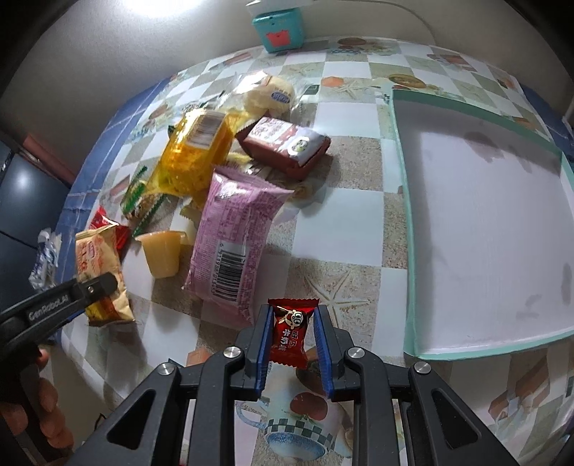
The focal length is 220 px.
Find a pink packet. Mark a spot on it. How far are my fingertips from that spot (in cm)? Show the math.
Where the fingertips would meet: pixel (292, 313), depth ≈ 12.9 cm
Pink packet: pixel (235, 244), depth ≈ 13.3 cm
Forward = object depth − fingertip depth = 13.3 − 12.9 = 0.4 cm
Right of the fingertips ≈ -3.5 cm
Down from the fingertips ≈ -4.2 cm
Total distance = √(forward² + right² + down²) = √(0.4² + (-3.5)² + (-4.2)²) = 5.5 cm
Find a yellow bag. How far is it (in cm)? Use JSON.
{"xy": [191, 157], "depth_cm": 15.1}
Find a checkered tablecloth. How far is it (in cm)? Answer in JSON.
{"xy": [344, 229], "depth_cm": 16.2}
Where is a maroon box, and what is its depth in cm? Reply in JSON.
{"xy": [285, 144], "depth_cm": 16.6}
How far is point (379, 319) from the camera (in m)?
0.138
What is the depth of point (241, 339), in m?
0.088
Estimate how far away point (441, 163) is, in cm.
15.5
